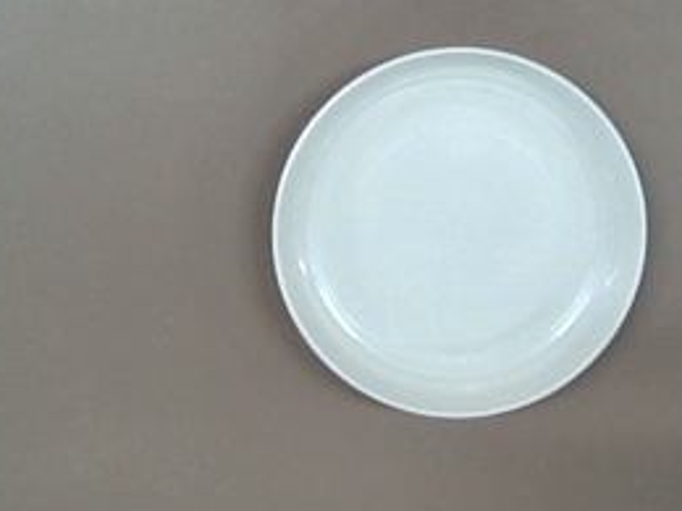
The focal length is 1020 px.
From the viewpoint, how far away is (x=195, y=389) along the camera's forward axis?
1.905 feet

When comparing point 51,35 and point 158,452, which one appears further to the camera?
point 158,452

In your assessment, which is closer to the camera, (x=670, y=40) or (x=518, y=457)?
(x=670, y=40)

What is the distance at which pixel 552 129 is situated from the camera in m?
0.538

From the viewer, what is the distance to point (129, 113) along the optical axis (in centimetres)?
55.7

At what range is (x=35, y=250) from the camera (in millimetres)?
572

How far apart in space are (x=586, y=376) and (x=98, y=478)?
0.285m

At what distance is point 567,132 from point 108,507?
1.103ft

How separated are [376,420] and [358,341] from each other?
51 mm

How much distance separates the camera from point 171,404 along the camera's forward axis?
58.3 centimetres

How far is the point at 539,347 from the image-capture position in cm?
55.7

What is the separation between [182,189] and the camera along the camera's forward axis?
56.3cm

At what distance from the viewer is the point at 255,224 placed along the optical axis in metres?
0.564

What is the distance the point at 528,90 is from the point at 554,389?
16.3 centimetres

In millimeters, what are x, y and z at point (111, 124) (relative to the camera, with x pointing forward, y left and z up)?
(559, 124, 71)

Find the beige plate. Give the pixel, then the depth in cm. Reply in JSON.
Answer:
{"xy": [460, 231], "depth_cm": 55.4}

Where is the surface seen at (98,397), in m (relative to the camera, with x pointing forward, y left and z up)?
(0.584, 0.137, -0.080)
